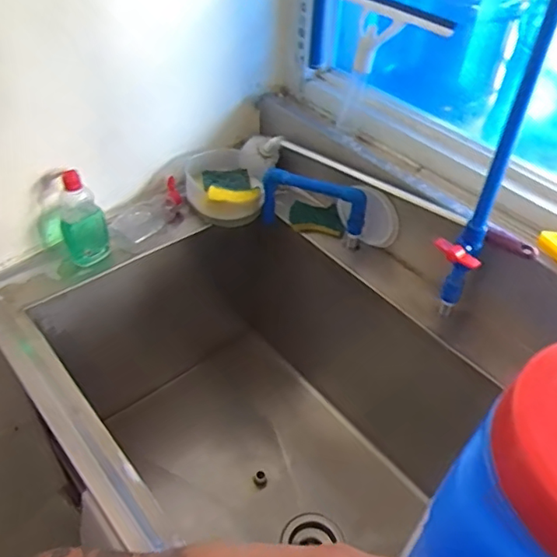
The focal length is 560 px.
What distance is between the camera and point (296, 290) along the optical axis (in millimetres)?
1174

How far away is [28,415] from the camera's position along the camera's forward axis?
1.073 metres

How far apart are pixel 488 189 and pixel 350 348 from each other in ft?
2.188

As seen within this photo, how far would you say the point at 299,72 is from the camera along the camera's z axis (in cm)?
101.6

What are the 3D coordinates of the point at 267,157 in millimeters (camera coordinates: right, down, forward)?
(-20, -224, 1031)

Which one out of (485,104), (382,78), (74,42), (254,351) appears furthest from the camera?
(254,351)

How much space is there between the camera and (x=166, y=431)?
1.157m

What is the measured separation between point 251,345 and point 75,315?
0.447 metres

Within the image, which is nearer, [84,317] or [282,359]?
[84,317]

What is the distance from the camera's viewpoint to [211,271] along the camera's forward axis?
1044 millimetres

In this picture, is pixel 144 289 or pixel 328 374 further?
pixel 328 374

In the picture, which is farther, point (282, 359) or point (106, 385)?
point (282, 359)

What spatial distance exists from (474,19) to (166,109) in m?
0.613

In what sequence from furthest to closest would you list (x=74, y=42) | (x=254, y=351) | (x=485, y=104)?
(x=254, y=351), (x=485, y=104), (x=74, y=42)

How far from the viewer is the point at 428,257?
36.16 inches

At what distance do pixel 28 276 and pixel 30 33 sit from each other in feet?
1.172

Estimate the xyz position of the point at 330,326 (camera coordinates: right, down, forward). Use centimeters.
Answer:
(11.7, 10.8, 125.9)

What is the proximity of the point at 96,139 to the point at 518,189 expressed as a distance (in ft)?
2.359

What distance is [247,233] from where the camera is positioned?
1016 millimetres

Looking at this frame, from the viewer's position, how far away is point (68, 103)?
934mm

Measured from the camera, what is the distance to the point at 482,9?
3.341 ft

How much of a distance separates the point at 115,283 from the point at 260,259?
0.289 metres

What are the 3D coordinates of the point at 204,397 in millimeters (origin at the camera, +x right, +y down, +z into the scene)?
(-158, 253, 1187)
